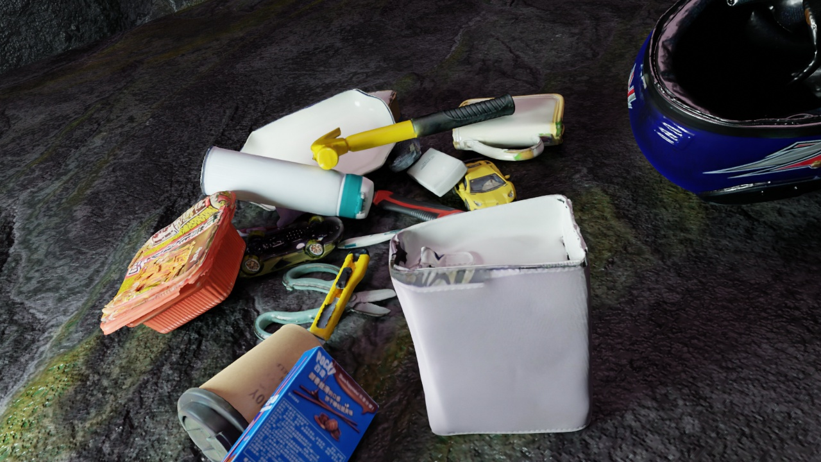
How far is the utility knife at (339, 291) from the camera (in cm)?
66.9
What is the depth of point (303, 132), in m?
0.910
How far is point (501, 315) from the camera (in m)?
0.434
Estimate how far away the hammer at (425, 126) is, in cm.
84.2
